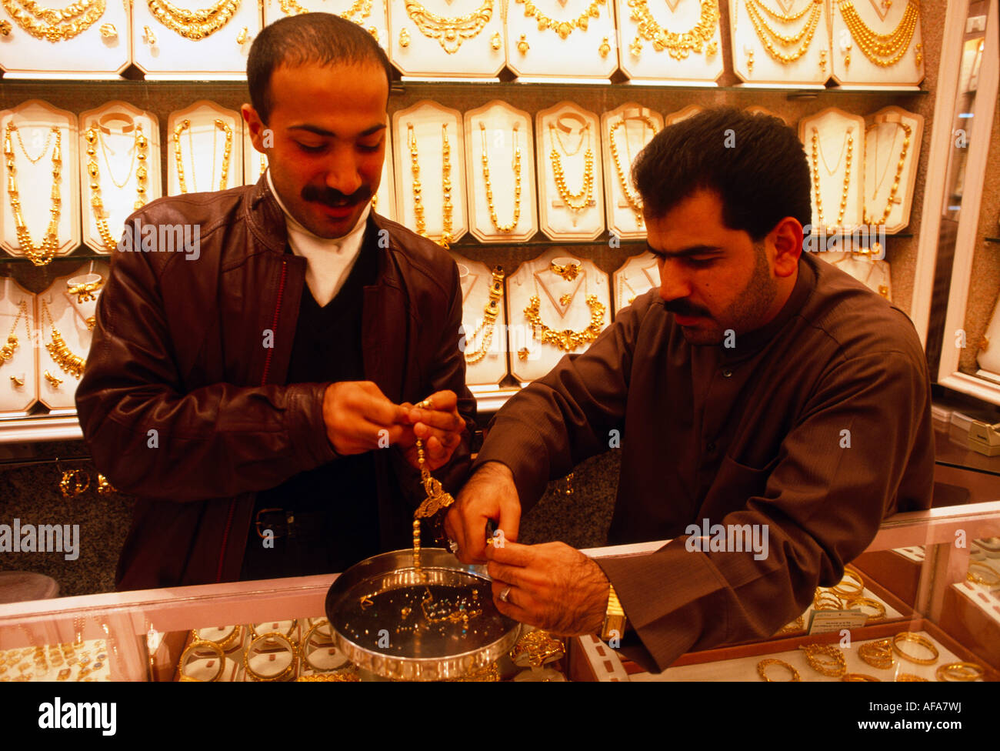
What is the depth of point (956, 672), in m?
1.222
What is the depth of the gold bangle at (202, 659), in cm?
117.1
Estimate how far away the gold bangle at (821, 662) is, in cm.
127.2
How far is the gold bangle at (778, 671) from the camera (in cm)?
124.1
